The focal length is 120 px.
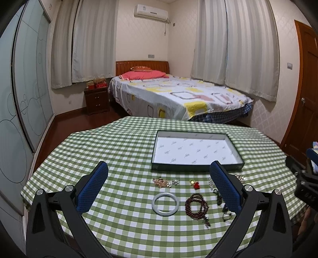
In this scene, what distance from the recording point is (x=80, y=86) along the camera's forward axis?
1.987m

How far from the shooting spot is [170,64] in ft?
9.376

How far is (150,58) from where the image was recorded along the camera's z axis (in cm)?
263.2

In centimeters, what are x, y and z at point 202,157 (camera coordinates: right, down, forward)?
(16.3, 11.1, 43.4)

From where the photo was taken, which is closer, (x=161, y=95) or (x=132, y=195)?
(x=132, y=195)

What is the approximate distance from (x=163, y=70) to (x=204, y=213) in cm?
312.5

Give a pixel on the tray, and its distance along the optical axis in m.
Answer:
(198, 167), 0.360 m

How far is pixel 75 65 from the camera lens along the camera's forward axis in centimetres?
165.9

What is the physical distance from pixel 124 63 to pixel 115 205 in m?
2.653

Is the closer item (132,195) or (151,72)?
(132,195)

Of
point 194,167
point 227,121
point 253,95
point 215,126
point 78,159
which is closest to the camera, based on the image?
point 194,167

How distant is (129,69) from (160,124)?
2.206 meters

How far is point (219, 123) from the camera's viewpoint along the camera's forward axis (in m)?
1.092

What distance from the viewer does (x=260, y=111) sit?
4.528 feet

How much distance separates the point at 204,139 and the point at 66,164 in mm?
606

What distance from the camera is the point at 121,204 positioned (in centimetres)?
26.3

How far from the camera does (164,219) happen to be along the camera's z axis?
0.233m

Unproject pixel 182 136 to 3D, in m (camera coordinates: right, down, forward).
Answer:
(0.108, 0.037, 0.548)
